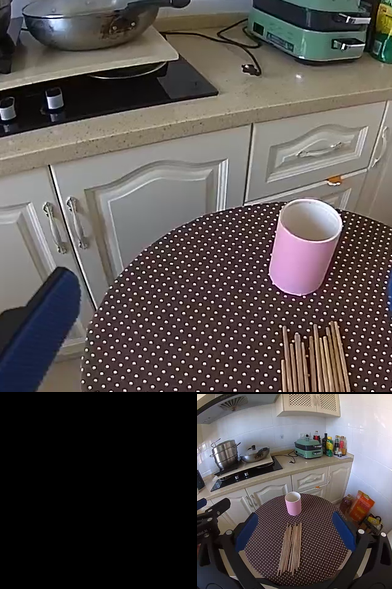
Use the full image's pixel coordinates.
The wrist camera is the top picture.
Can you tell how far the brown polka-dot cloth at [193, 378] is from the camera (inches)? 15.2 in
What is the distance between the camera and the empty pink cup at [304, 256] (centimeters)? 44.7 cm
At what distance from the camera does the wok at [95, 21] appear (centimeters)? 65.5 cm
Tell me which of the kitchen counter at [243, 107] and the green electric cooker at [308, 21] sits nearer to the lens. The kitchen counter
